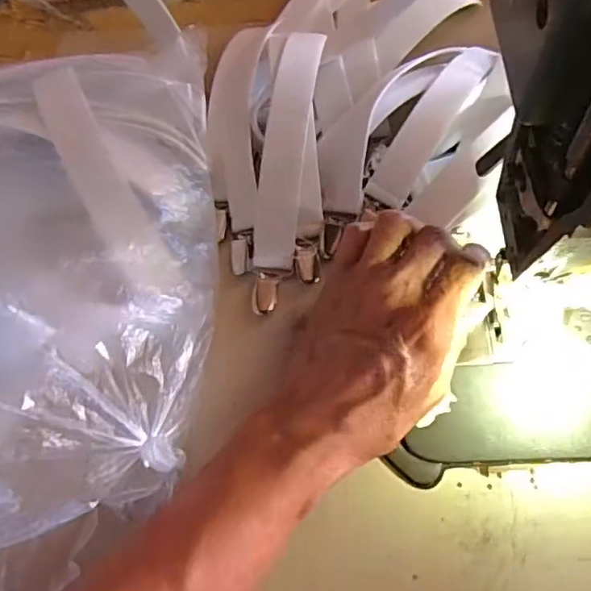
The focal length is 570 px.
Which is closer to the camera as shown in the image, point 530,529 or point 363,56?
point 530,529

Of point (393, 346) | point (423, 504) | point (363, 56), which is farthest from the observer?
point (363, 56)

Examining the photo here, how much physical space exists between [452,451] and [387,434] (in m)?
0.052

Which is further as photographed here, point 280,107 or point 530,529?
point 280,107

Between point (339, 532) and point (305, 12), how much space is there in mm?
346

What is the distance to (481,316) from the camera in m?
0.321

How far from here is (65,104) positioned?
1.069 ft

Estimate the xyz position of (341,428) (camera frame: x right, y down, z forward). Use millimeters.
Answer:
(21, 60, 265)

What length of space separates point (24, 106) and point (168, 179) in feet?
0.315

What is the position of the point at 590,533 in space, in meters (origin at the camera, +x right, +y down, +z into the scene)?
(0.142, 0.114, 0.278)

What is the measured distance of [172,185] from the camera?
1.039 feet

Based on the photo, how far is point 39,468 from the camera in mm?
260

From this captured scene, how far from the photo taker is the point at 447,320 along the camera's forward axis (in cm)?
26.3

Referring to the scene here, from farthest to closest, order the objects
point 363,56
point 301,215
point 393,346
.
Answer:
point 363,56 → point 301,215 → point 393,346

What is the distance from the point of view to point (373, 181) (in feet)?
1.153

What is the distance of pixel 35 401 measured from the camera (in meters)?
0.257

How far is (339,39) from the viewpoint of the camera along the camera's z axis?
0.388 m

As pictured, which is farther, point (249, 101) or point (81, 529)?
point (249, 101)

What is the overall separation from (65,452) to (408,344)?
0.515 ft

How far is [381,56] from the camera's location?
1.251ft

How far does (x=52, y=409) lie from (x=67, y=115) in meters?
0.164

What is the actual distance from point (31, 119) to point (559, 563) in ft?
1.171

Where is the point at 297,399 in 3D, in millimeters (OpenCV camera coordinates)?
(1, 49, 277)
